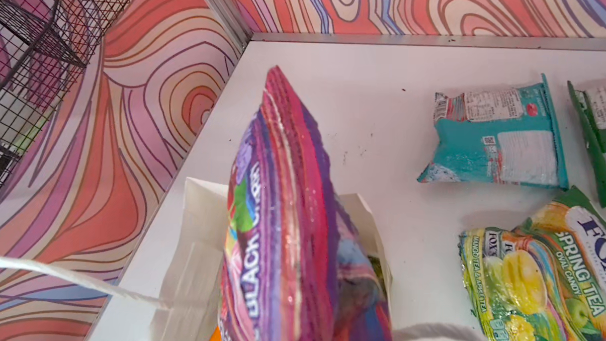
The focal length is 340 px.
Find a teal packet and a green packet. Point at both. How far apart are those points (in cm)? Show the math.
Teal packet: at (497, 128), depth ≈ 40.1 cm
Green packet: at (564, 296), depth ≈ 30.1 cm
Difference in the image plane ≈ 14.8 cm
Depth difference = 40.1 − 30.1 = 10.0 cm
Straight-line distance = √(difference in the image plane² + depth difference²) = √(14.8² + 10.0²) = 17.9 cm
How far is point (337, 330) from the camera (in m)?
0.086
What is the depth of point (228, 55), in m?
0.769
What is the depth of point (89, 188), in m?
0.573
